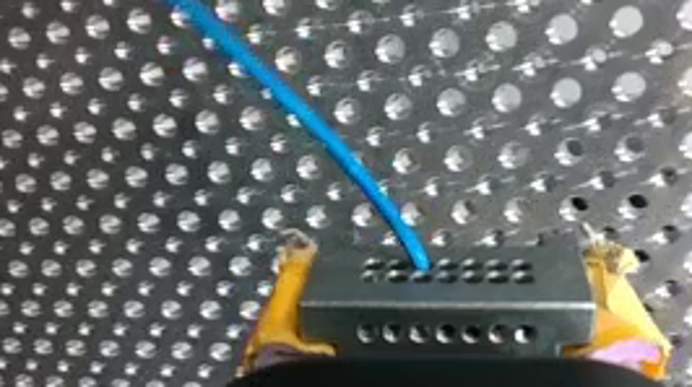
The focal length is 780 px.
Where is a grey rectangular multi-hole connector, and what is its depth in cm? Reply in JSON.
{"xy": [498, 302], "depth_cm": 11.0}
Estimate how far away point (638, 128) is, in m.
0.260
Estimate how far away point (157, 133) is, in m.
0.319
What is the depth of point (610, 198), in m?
0.273
